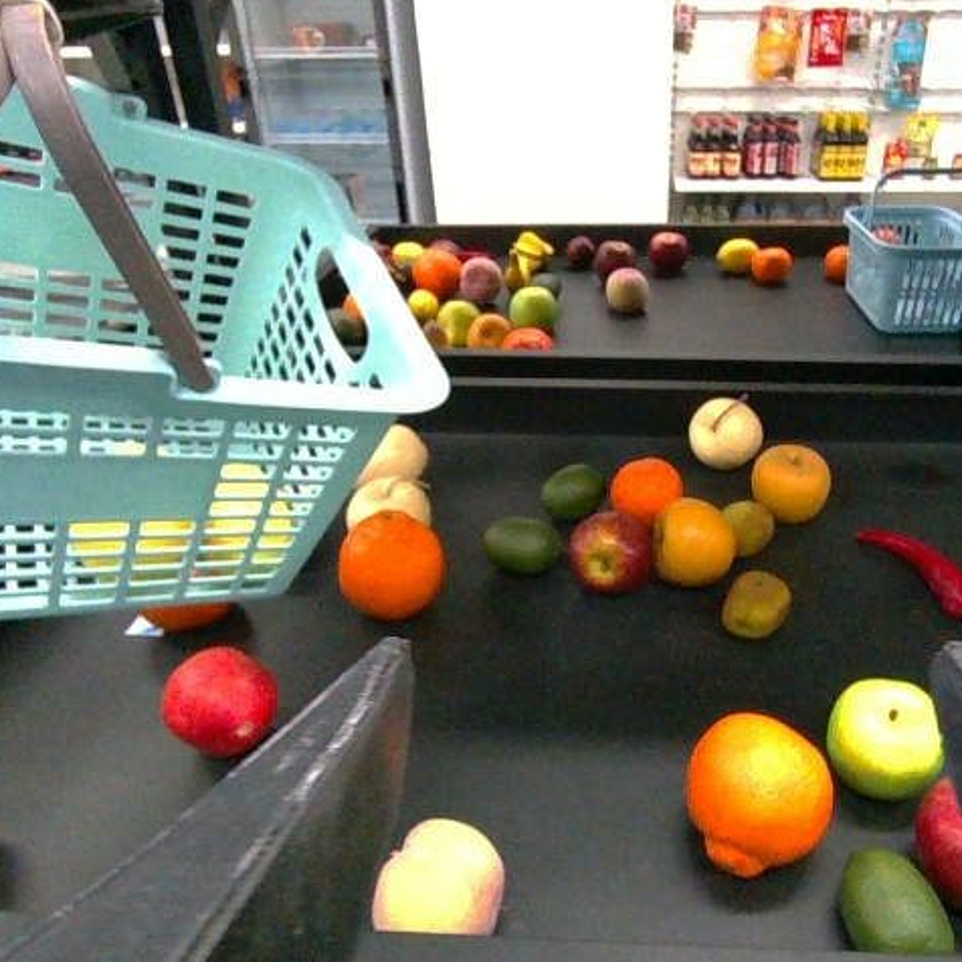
Assuming they are the same real size, which would fill more of this camera's frame, the red chilli or the red apple seen at (948, 845)? Answer in JSON.
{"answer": "the red apple"}
Pushing it toward the image centre, which direction does the green apple seen at (886, 734) go: right or left? Answer in JSON.
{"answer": "left"}
A crop window is centered on the knobbly orange fruit seen at (758, 785). To re-center it on the red chilli, which way should it slide, right or left? Answer in JSON.
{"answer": "right"}
Scanning the photo from its left edge to its right, does the centre come after or before the knobbly orange fruit seen at (758, 785)? Answer in JSON.
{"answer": "before"}
Applying a synthetic depth-of-field filter focused right near the lens, which would lose less detail, the red chilli or the knobbly orange fruit seen at (758, 785)? Answer in JSON.
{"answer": "the knobbly orange fruit"}
If the image were cropped to keep only x >= width / 2, would the red chilli be cut out? Answer in JSON.
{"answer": "no"}
